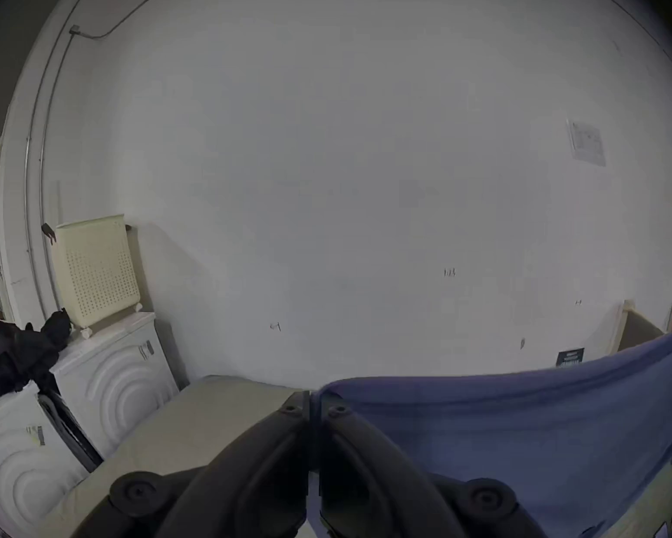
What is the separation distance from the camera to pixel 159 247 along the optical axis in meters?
0.97

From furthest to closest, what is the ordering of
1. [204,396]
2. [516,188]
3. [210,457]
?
1. [204,396]
2. [516,188]
3. [210,457]

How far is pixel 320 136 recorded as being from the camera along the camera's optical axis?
2.450 feet

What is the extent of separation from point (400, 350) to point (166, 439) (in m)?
0.91

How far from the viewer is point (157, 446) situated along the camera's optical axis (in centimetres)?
53.0

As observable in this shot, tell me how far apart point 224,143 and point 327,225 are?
0.52 metres

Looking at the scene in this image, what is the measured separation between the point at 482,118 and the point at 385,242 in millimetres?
548

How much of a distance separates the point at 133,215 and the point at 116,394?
2.901 ft

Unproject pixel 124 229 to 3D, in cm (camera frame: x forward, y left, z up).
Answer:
(88.2, 100.0, 21.9)

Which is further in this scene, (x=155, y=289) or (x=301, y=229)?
(x=155, y=289)

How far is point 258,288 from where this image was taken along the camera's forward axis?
2.976 feet

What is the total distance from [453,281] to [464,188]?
0.991ft

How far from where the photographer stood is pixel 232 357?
1014 mm

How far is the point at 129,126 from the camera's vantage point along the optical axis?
34.60 inches

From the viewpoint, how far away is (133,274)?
0.93 meters

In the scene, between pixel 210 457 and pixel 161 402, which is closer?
pixel 210 457

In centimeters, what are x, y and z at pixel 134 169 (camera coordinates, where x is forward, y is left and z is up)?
(92.0, 101.3, 54.9)

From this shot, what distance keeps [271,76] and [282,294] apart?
0.84 m

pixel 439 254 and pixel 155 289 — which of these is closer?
pixel 439 254

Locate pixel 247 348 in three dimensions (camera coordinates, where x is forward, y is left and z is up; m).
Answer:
(0.981, 0.383, -0.340)

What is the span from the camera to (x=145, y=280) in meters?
1.04

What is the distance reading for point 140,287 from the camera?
3.378ft

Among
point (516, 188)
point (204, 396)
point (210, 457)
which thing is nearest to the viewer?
point (210, 457)
